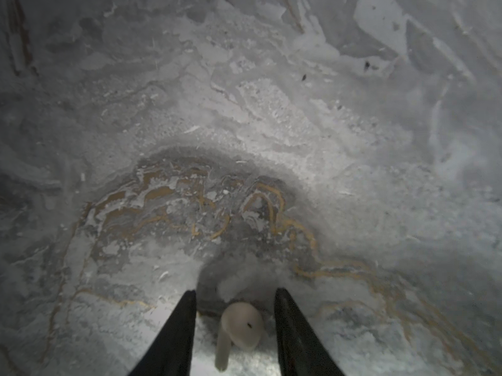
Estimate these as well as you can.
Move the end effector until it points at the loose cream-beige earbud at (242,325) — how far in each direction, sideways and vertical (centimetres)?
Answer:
0.4 cm to the right, 0.5 cm down
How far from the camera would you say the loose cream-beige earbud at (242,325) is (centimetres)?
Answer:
approx. 9.1 cm
